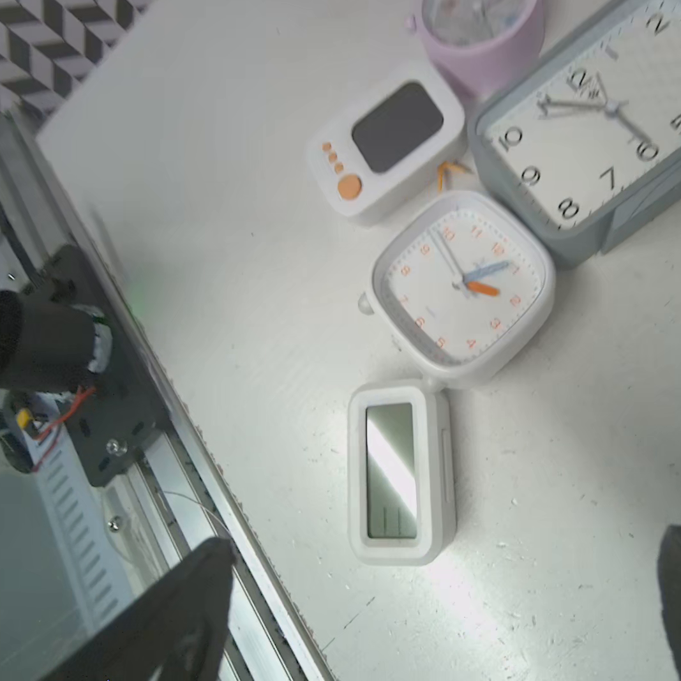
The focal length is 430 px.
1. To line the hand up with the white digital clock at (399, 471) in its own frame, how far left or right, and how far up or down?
Shift 1 mm to the left and 92 mm down.
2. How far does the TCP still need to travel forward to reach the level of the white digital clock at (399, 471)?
109 mm from the fingertips.
